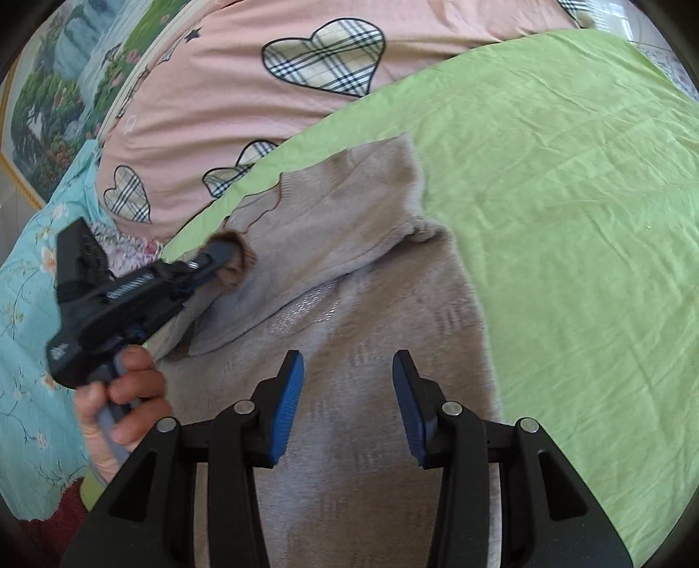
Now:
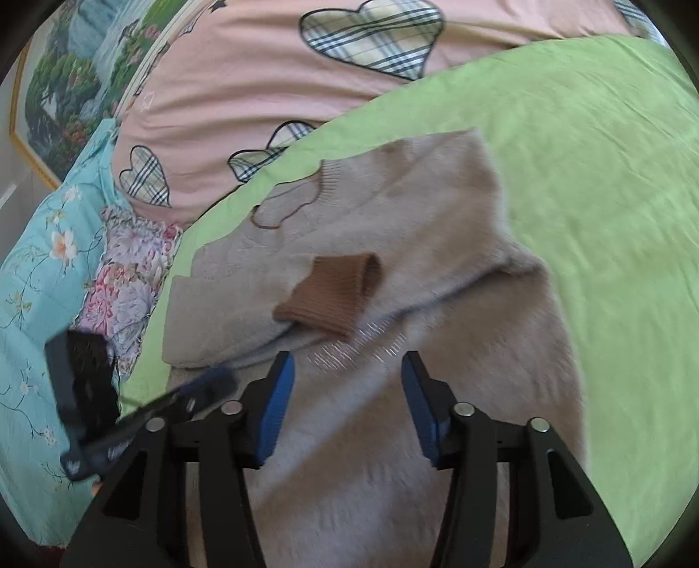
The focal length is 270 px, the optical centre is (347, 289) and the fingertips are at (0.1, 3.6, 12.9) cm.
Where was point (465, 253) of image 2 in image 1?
[384, 230]
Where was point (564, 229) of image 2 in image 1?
[471, 202]
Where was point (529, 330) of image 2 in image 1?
[431, 279]
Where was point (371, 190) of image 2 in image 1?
[320, 194]
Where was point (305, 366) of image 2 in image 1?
[264, 336]
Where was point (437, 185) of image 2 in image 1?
[371, 183]
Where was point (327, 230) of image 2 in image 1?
[284, 229]
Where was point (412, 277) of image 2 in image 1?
[343, 254]
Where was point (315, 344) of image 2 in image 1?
[271, 317]
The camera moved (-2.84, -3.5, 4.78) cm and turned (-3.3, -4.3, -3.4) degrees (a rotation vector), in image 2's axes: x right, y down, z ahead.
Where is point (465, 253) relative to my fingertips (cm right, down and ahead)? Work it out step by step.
Same point in image 1: (384, 230)
Lens distortion: too large to triangulate
Depth by eye: about 16.4 cm
Right of the camera: about 7.7 cm
Down from the camera: about -2.4 cm
Offset = (right, down, depth) - fingertips = (7.7, -2.4, 16.4) - (0.1, 3.6, 12.9) = (7.6, -6.0, 3.5) cm
Between the fingers? no
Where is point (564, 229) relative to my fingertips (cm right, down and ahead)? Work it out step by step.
Same point in image 1: (471, 202)
Lens distortion: too large to triangulate
Depth by eye: about 14.0 cm
Right of the camera: about 15.2 cm
Down from the camera: about -4.2 cm
Offset = (right, down, depth) - fingertips = (15.2, -4.2, 14.0) - (0.1, 3.6, 12.9) = (15.1, -7.8, 1.1) cm
Between the fingers? no
